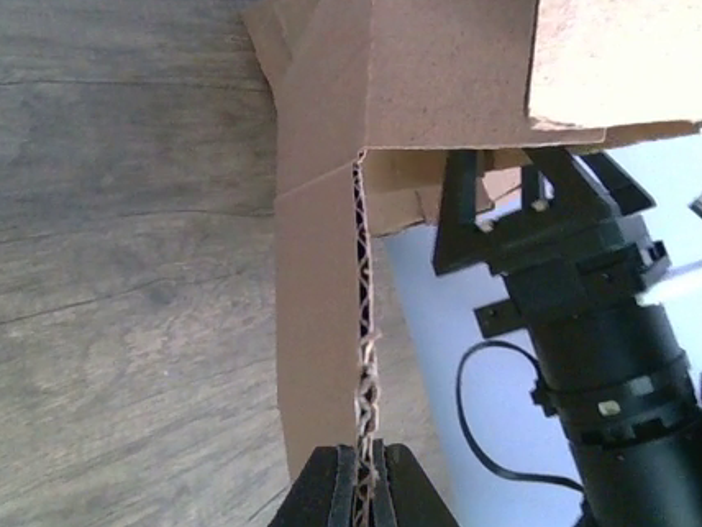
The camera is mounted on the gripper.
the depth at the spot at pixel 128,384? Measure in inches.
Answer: about 14.3in
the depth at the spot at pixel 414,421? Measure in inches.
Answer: about 22.8in
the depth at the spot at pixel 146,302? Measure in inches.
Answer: about 15.0in
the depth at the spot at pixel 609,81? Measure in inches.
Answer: about 3.0in
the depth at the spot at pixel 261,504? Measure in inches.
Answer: about 16.6in
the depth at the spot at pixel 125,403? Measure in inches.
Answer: about 14.2in
